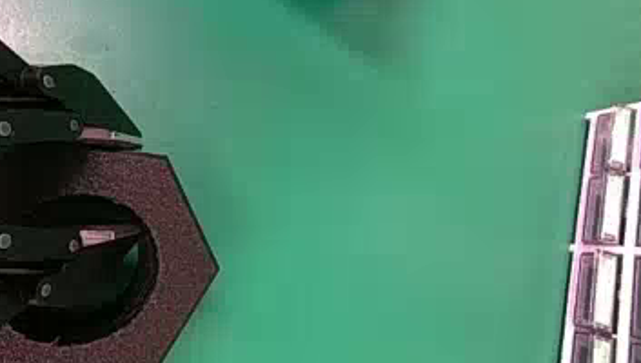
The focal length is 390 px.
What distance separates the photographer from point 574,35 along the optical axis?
473 mm

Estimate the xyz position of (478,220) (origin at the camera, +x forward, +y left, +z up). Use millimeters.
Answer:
(337, -133, -33)

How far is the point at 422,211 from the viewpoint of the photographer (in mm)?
299

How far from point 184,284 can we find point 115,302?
0.033 meters

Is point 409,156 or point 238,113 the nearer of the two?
point 238,113

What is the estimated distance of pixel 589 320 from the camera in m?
0.374

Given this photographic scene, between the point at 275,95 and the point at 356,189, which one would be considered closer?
the point at 275,95

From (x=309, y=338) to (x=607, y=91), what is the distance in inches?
19.80

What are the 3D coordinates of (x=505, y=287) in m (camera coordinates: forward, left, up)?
(0.351, -0.162, -0.094)

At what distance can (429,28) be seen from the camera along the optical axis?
0.323 m

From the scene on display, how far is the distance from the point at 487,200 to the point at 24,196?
0.331 meters

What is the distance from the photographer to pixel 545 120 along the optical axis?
16.37 inches

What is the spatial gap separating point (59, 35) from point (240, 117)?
9.4cm

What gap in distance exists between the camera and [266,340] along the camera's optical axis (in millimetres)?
218

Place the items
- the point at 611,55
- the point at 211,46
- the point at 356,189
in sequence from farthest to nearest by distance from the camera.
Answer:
the point at 611,55, the point at 356,189, the point at 211,46

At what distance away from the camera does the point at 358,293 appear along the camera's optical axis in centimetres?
25.9

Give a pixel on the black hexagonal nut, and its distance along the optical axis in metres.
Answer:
(184,264), 0.152 metres

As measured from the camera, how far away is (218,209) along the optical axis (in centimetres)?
21.0
